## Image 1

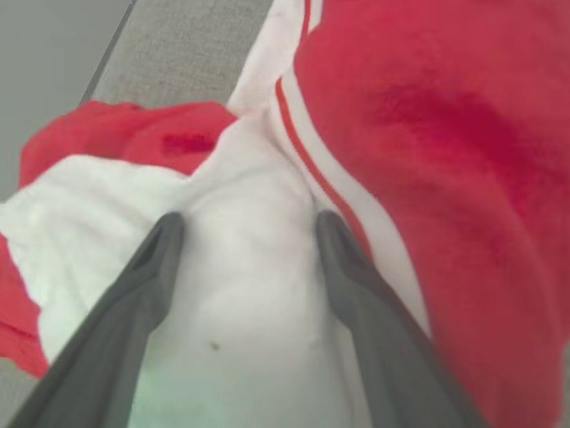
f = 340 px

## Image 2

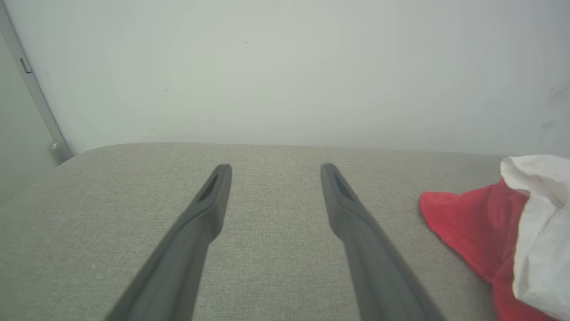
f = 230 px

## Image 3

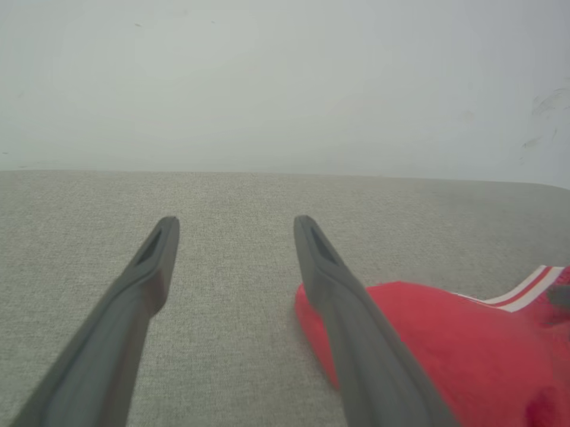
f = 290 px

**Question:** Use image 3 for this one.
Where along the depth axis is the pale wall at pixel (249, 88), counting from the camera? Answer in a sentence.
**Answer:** The pale wall at pixel (249, 88) lies at roughly 50.8 centimeters from the camera.

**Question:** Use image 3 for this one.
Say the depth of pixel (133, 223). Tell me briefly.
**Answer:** The distance from the camera to pixel (133, 223) is 26.3 centimeters.

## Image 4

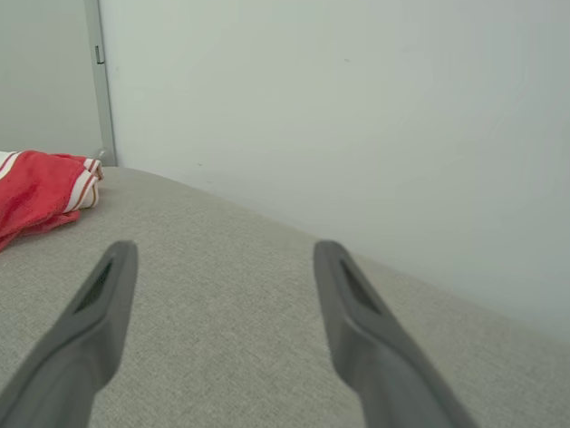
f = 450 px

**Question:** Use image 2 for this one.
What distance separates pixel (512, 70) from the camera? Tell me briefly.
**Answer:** The z-distance from the camera to pixel (512, 70) is 53.4 centimeters.

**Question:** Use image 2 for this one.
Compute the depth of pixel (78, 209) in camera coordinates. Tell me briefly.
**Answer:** The scene depth at pixel (78, 209) is 26.5 centimeters.

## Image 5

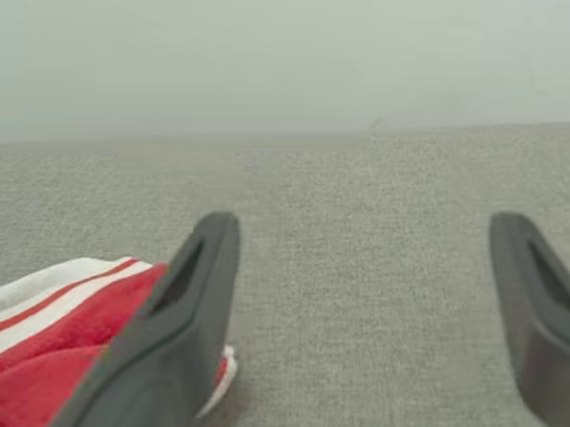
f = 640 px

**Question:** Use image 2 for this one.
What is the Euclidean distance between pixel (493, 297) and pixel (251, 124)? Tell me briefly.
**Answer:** The distance from pixel (493, 297) to pixel (251, 124) is 54.5 centimeters.

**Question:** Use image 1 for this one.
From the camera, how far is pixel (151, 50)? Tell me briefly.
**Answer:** From the lens, pixel (151, 50) is about 17.3 centimeters away.

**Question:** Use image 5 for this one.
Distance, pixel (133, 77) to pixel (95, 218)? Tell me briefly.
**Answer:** Pixel (133, 77) and pixel (95, 218) sit about 29.6 centimeters from each other.

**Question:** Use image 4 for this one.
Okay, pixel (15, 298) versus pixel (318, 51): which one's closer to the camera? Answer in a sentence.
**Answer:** Of pixel (15, 298) and pixel (318, 51), the one in front from the camera's view is pixel (15, 298).

